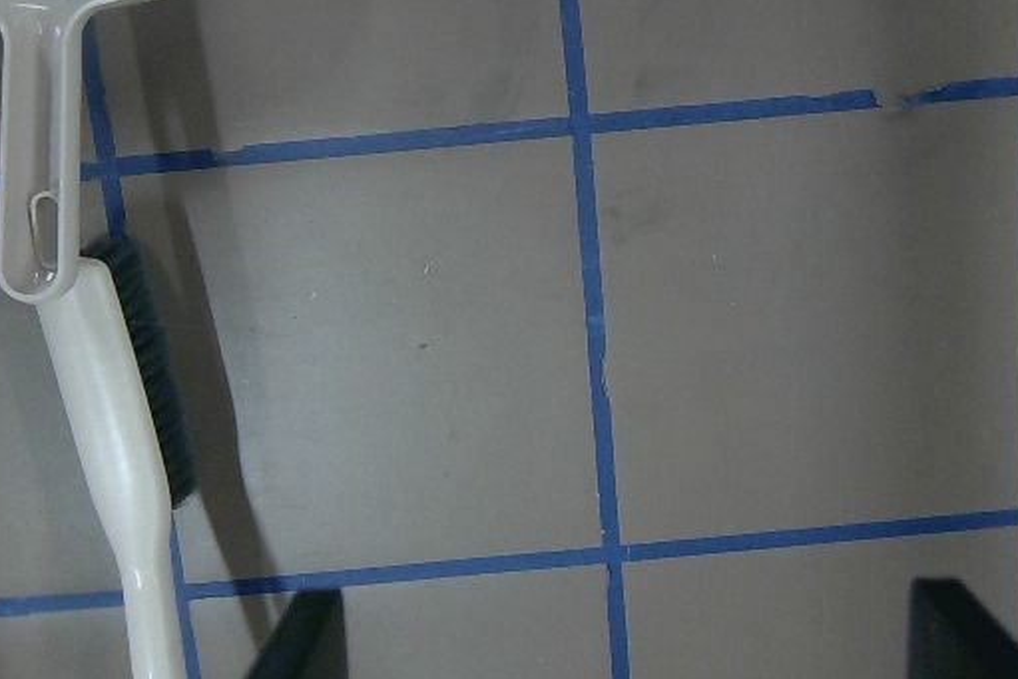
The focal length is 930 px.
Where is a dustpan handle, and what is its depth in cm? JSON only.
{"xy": [40, 116], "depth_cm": 41.1}
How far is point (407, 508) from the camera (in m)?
0.516
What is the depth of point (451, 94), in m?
0.477
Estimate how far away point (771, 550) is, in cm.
52.4
